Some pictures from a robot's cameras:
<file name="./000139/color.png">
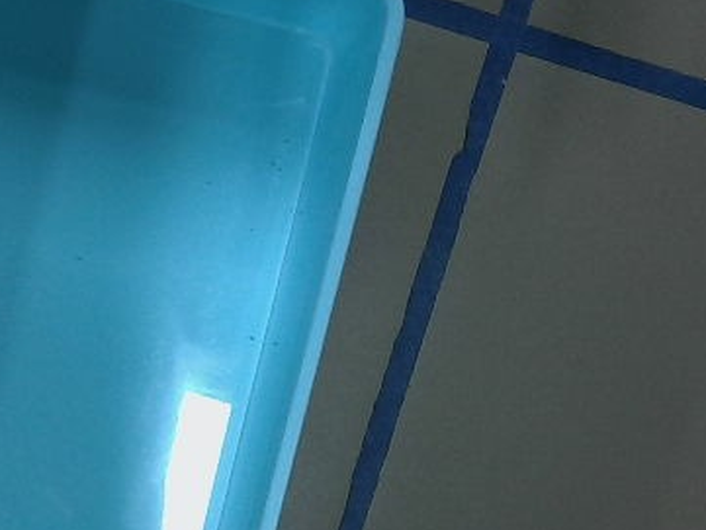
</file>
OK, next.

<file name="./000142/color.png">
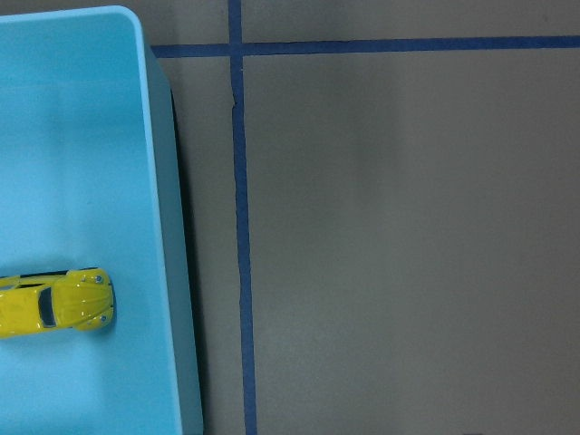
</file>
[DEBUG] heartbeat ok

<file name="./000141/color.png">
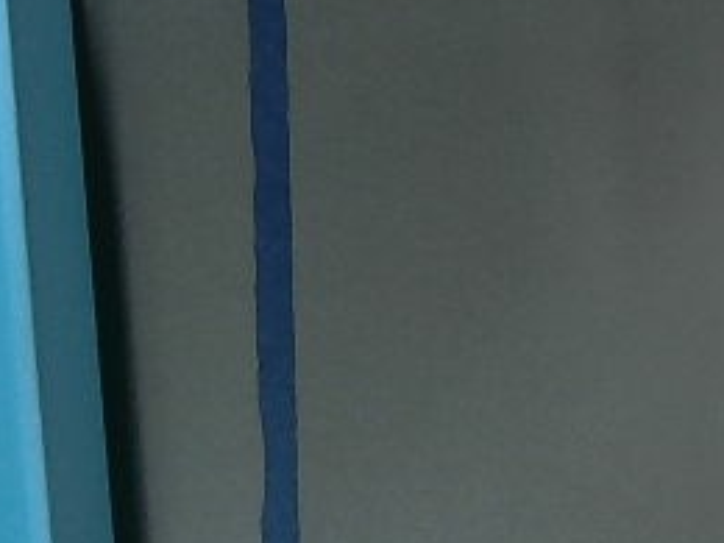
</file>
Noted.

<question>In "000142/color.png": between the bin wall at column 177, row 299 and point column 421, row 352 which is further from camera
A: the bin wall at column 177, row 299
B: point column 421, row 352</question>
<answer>B</answer>
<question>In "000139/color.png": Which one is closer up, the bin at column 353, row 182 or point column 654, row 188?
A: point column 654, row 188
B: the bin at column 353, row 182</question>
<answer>B</answer>
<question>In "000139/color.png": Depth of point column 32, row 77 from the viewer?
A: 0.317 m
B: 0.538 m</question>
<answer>A</answer>
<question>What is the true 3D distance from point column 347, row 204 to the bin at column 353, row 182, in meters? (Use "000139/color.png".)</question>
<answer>0.006 m</answer>
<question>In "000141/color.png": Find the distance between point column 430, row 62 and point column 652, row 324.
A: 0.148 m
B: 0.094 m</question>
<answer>B</answer>
